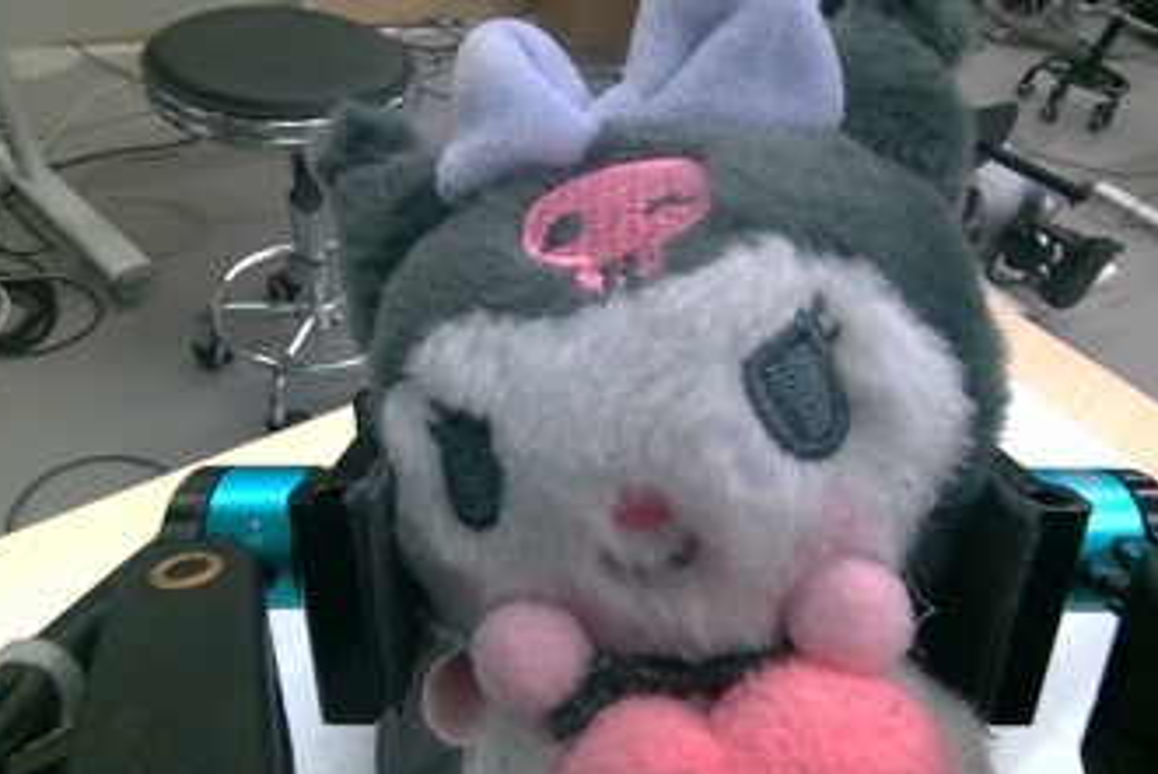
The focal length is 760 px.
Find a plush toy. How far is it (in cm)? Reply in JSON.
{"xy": [673, 330], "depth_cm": 7.1}
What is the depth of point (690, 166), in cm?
7.8
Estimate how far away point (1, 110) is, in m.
1.312
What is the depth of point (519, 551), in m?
0.076
